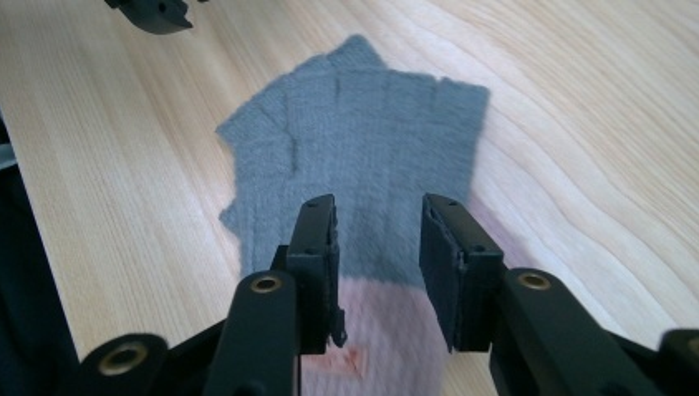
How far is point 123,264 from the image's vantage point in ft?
0.59

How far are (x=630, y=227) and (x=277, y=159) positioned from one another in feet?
0.53

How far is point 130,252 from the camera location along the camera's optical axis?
180mm

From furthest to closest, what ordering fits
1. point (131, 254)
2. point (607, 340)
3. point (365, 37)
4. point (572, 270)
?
point (365, 37) → point (131, 254) → point (572, 270) → point (607, 340)

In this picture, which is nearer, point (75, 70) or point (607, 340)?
point (607, 340)

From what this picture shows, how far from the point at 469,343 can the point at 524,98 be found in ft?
0.48

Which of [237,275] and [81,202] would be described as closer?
[237,275]

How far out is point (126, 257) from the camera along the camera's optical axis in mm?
179

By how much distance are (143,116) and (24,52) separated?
104 millimetres

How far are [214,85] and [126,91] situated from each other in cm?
5.4

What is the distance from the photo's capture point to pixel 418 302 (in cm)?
15.7

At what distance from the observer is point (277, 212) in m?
0.17

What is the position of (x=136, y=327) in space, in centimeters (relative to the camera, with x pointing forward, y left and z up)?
(16.9, 10.1, -6.1)

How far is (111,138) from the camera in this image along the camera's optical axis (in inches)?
7.91

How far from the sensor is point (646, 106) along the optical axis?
17.2 centimetres

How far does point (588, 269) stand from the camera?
0.15 metres

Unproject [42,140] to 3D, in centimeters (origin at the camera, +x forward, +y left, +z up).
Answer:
(20.6, 17.8, 3.4)

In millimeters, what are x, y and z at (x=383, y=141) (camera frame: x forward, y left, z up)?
(170, -16, 27)

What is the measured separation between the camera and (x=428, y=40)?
195mm

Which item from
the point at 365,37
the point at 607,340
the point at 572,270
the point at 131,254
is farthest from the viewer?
the point at 365,37

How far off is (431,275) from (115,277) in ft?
0.54

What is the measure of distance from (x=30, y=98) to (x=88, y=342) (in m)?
0.15

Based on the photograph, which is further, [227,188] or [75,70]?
[75,70]
